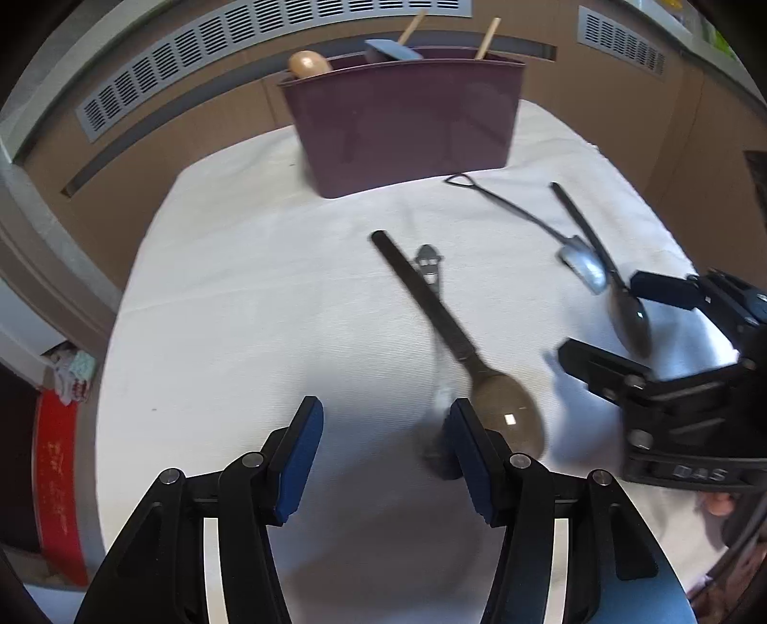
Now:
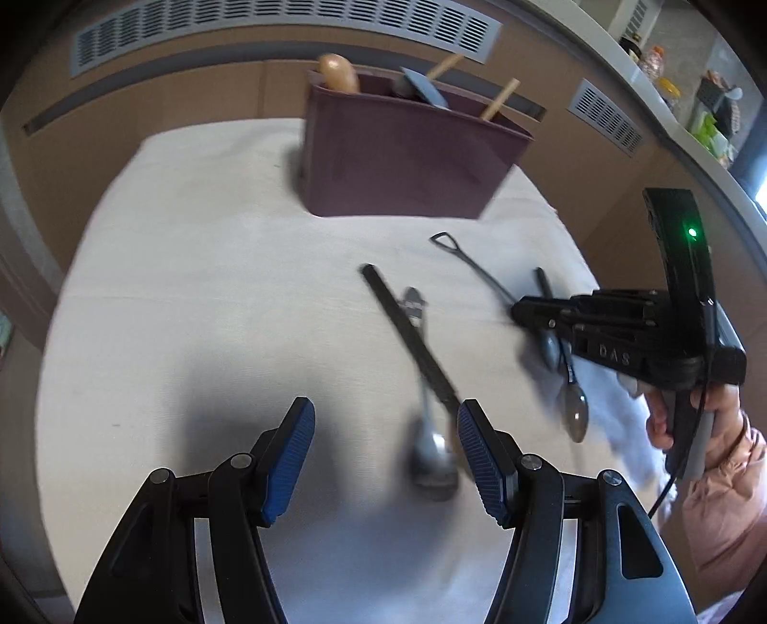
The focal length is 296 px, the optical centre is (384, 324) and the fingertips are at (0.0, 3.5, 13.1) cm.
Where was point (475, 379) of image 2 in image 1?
[502, 322]
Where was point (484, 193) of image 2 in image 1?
[499, 137]
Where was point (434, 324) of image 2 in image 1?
[451, 277]
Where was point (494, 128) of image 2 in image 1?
[478, 63]
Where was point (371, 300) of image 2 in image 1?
[382, 265]
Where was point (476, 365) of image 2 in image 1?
[504, 307]
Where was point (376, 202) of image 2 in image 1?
[383, 170]
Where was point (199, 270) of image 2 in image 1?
[222, 270]
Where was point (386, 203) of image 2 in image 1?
[393, 169]
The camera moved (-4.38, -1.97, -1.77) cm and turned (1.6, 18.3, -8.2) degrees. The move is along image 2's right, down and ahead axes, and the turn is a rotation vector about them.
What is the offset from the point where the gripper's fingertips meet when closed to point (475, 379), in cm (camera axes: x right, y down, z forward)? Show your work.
In image 1: (502, 322)
Lens distortion: small
With the camera's turn undone = (502, 322) rotated by (-1.6, -18.3, 8.2) degrees = (401, 339)
Shift in x = 401 − 475 = -74 px
Pixels from centre = 401 − 384 = 17 px
Depth = (focal length × move right − pixels from centre × move ahead) / shift = (296 × (-4.38) − 17 × (-1.77)) / (-74) = (-1296.48 − (-30.09)) / (-74) = -1266.39 / (-74) = 17.1 cm
Right of the camera ≈ 5.5 cm
Down from the camera ≈ 3.3 cm
Offset = (right, down, depth) − fingertips = (5.5, 3.3, 17.1) − (0.0, 3.5, 13.1) = (5.5, -0.2, 4.0) cm
Between the fingers? no
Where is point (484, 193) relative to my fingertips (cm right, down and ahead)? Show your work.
In image 1: (499, 137)
Lens distortion: too large to triangulate
Depth ≈ 23.9 cm
Right of the camera ≈ 9.1 cm
Down from the camera ≈ -11.9 cm
Offset = (right, down, depth) − fingertips = (9.1, -11.9, 23.9) − (0.0, 3.5, 13.1) = (9.1, -15.4, 10.8) cm
Between the fingers? no
